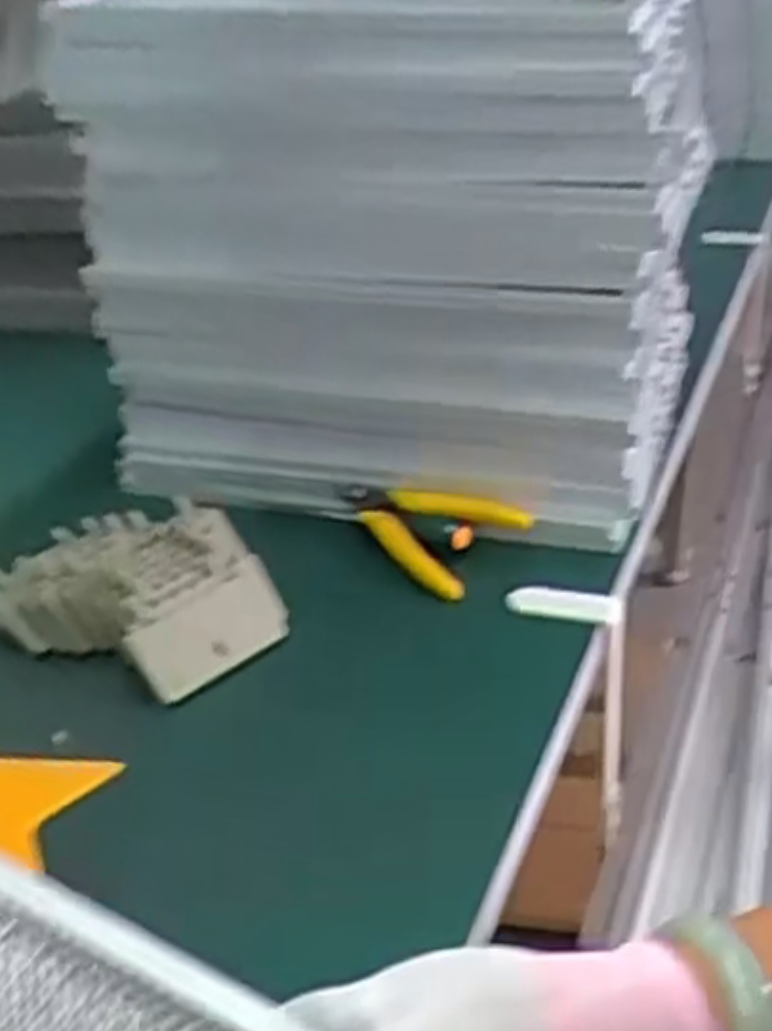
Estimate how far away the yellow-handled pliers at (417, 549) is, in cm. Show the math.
Edge pixels: (353, 518), (533, 518)
Physical size across the line of sight ≈ 10.9 cm
Size in pixels = 533 - 353 = 180 px
Focal length ≈ 1230 px
Distance = focal length · physical size / size in pixels = 1230 · 10.9 / 180 = 74.5 cm
